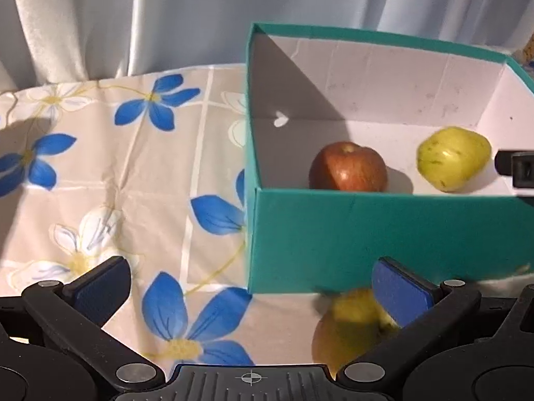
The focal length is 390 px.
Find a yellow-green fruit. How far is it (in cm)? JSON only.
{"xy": [454, 152], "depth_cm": 31.1}
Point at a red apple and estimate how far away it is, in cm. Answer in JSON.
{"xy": [345, 166], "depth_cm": 28.3}
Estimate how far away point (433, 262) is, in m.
0.237
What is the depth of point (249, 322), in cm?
24.8
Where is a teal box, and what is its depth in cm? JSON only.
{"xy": [319, 87], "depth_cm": 38.1}
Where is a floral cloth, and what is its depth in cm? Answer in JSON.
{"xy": [54, 181], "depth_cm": 32.9}
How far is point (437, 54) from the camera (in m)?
0.350
